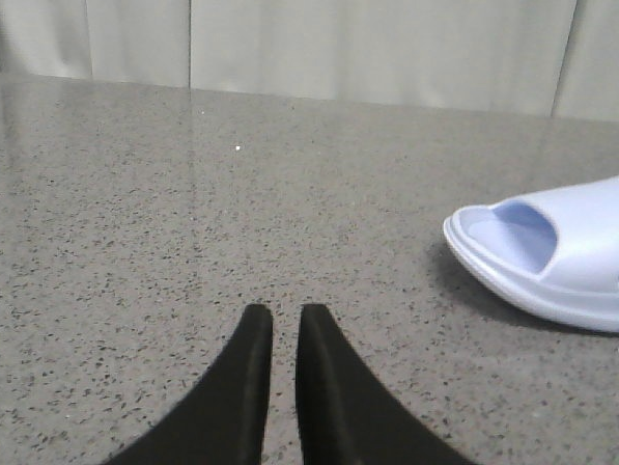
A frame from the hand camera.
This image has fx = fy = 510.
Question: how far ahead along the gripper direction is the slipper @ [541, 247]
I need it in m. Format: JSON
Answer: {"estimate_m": 0.148}

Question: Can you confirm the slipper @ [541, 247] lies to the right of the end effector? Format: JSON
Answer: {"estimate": true}

